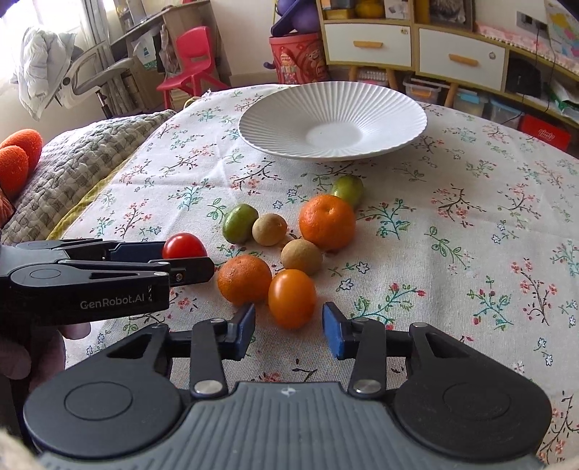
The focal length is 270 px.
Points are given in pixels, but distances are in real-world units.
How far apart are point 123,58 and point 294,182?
2119 millimetres

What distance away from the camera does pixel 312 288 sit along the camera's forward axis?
0.16m

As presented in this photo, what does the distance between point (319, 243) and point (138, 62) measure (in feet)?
6.92

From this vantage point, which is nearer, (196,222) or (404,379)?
(404,379)

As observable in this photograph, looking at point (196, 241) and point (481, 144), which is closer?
point (196, 241)

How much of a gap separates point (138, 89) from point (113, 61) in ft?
1.11

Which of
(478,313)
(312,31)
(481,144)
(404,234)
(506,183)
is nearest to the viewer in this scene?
(478,313)

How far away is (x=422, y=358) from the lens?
6.5 centimetres

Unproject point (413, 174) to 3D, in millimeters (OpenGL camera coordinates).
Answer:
(124, 70, -238)

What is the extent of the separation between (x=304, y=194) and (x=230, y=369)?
0.532 ft

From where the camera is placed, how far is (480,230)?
0.19 m

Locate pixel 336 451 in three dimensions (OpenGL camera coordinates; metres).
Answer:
(0.009, -0.037, -0.038)

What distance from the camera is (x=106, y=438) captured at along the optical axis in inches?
1.27

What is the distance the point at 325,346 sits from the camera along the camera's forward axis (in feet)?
0.50

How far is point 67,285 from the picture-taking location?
0.08m

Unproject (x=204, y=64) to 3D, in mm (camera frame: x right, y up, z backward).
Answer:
(-443, 974, -1155)

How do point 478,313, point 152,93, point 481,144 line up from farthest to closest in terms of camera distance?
point 152,93 → point 481,144 → point 478,313

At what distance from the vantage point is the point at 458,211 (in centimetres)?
20.1

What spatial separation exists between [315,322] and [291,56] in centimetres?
123.0

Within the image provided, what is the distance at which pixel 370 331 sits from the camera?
0.286ft

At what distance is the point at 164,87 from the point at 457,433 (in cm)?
153.2

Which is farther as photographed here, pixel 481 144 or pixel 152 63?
pixel 152 63

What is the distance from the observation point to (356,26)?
2.547ft
